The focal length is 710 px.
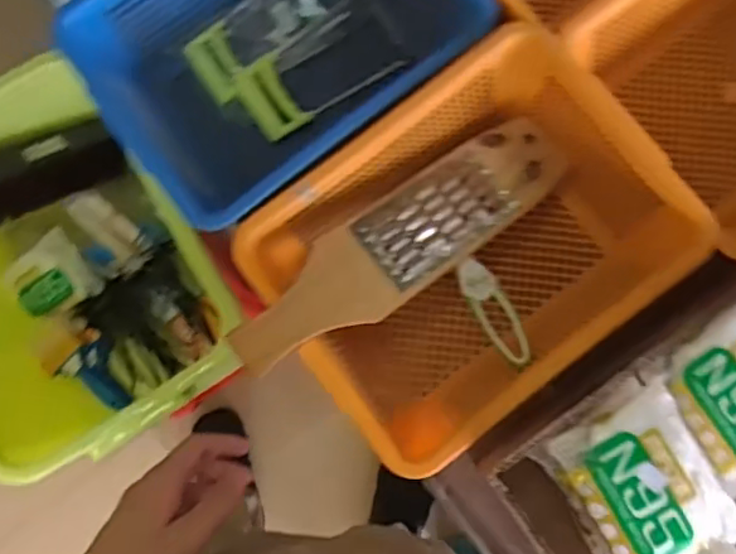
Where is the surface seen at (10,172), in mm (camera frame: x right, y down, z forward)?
(-544, -159, 1100)

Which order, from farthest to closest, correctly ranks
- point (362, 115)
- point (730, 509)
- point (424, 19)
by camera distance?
point (424, 19), point (362, 115), point (730, 509)

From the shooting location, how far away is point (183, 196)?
2.295ft

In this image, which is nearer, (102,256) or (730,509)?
(730,509)

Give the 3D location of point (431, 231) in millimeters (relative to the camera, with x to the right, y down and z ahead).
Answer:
(61, -43, 674)

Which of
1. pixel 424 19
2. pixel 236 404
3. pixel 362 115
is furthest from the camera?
pixel 236 404

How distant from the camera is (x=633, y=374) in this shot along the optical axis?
653mm

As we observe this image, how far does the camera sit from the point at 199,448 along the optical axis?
545mm

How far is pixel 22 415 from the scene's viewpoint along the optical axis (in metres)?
1.200

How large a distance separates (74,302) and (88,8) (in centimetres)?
58.9

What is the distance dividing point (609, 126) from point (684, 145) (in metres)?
0.221

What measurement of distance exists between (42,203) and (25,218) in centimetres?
3.4

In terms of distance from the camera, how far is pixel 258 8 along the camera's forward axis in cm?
83.3

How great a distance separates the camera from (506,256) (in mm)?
800

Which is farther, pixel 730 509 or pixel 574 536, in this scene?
pixel 574 536

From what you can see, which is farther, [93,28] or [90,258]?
[90,258]

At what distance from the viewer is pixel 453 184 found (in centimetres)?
70.3

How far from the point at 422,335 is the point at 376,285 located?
0.117 m

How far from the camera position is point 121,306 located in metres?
1.181

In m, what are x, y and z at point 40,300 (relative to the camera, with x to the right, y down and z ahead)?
(-0.534, 0.039, 1.175)

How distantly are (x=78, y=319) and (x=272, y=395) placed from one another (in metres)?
0.489

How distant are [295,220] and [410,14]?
277 mm

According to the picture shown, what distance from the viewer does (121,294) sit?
117.5 cm
